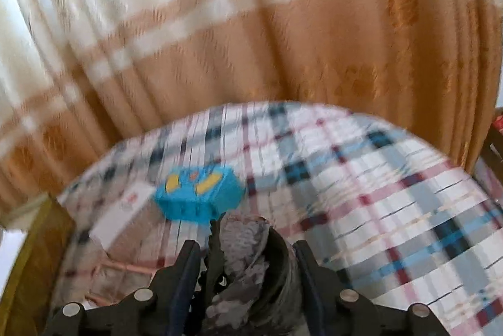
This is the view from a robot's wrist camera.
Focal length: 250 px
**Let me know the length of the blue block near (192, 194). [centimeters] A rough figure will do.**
8cm

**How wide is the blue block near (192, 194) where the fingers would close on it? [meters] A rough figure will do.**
0.05m

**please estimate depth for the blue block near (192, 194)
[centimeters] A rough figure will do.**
19cm

